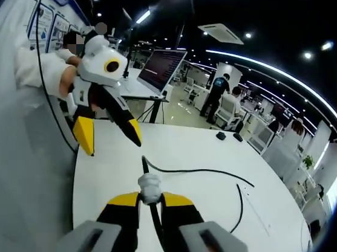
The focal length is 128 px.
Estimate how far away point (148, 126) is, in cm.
62.2
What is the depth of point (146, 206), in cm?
28.1
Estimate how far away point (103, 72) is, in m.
0.184
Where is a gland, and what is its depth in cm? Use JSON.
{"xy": [149, 185], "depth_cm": 11.7}
